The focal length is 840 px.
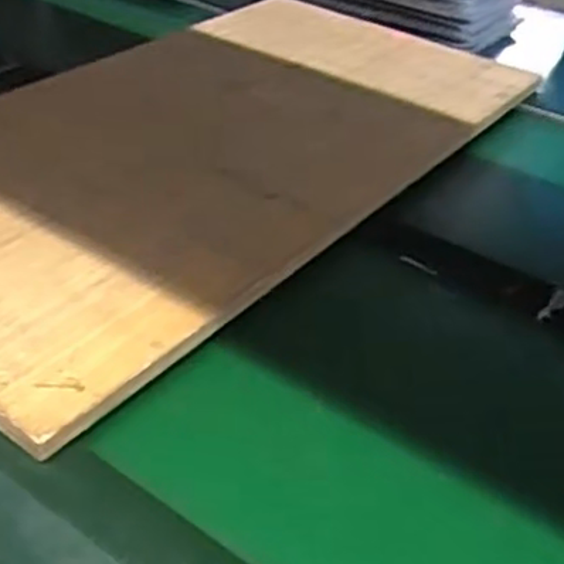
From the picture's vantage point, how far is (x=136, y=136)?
2.377 feet

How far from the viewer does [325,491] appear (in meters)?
0.45

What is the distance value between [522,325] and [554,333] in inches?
0.83

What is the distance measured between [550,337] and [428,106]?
1.063 feet

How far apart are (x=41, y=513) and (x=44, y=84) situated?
504 millimetres

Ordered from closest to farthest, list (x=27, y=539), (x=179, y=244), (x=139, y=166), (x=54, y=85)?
(x=27, y=539), (x=179, y=244), (x=139, y=166), (x=54, y=85)

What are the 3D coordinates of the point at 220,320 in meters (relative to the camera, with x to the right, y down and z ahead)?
(-0.040, 0.025, 0.536)

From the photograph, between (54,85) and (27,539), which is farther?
(54,85)

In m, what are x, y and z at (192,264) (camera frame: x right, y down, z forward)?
(-0.062, -0.012, 0.567)

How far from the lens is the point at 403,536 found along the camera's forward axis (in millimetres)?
439

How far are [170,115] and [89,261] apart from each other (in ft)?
0.82

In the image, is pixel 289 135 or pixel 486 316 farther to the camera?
pixel 289 135

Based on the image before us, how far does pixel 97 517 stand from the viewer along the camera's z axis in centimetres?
40.5

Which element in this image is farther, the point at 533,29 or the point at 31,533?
the point at 533,29

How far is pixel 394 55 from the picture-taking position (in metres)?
0.94

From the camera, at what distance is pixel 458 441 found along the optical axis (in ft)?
2.04

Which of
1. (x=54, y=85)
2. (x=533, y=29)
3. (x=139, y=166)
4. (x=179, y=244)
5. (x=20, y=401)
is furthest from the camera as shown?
(x=533, y=29)

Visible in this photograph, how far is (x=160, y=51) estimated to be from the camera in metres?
0.87

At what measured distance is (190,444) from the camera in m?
0.46

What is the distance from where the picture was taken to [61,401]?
0.45 metres

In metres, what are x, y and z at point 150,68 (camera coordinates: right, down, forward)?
(-0.133, -0.217, 0.838)

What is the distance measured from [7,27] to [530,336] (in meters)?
0.77
